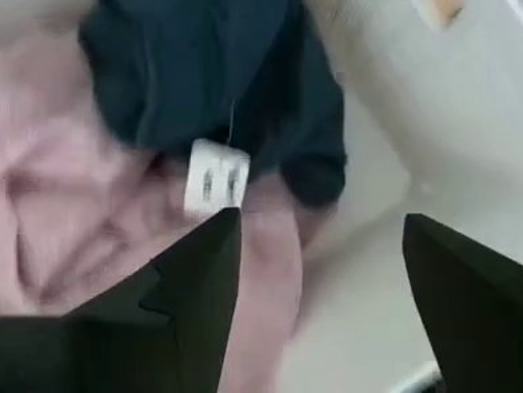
Would pulling the pink garment at (56, 206) to the right bring it closer to the centre of the photo? -> yes
In normalised coordinates running from -1 at the left edge to +1 at the right edge, is the pink garment at (56, 206)'s horizontal coordinate negative or positive? -> negative
